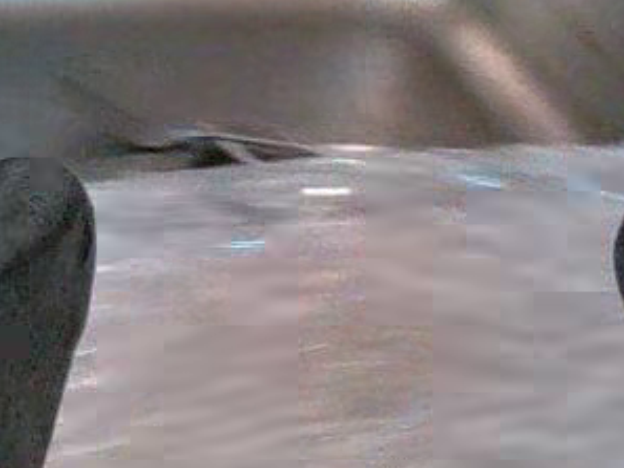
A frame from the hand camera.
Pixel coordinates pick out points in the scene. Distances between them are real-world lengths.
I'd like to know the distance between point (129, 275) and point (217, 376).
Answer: around 2.2 cm
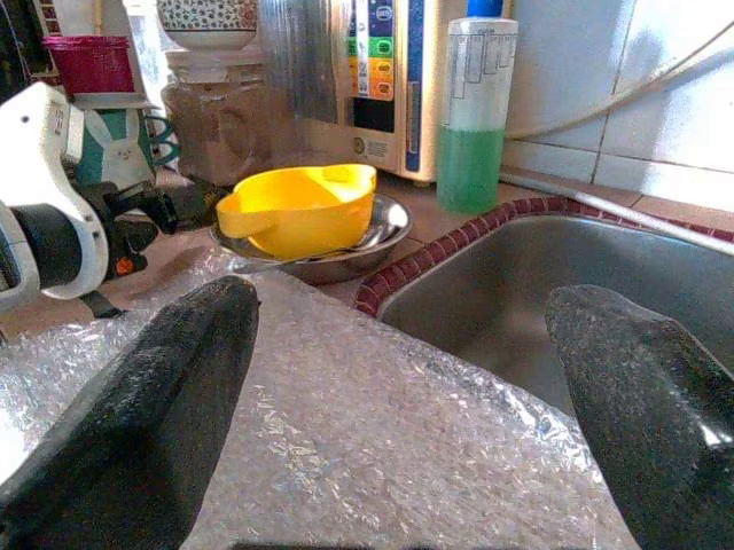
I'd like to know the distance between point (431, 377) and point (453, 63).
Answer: around 30.1 cm
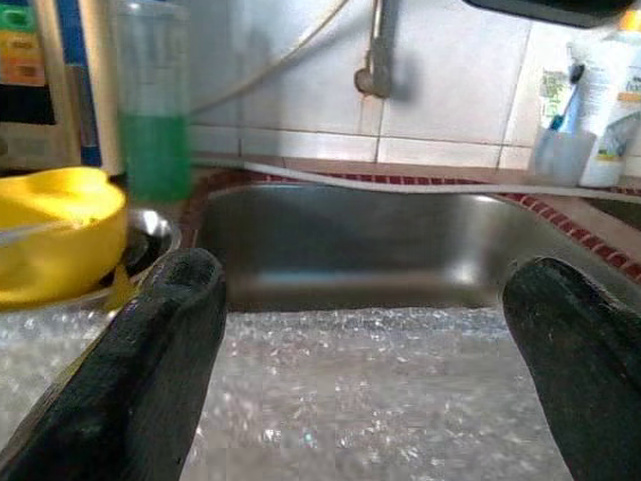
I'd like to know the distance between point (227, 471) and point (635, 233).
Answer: around 50.2 cm
